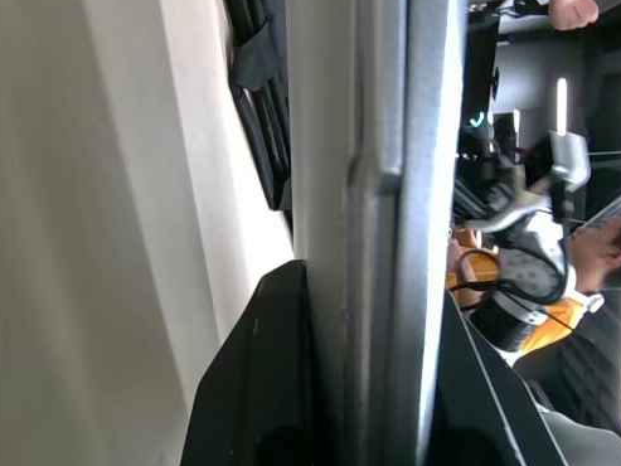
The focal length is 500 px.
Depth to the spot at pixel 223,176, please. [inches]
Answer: Roughly 11.0 in.
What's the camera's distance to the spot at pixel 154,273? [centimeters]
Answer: That's 17.3 cm.
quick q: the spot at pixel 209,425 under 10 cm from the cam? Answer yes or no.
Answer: Yes
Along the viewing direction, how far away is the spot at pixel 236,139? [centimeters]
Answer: It's 31.2 cm away.
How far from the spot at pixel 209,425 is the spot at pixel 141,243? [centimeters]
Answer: approx 11.5 cm
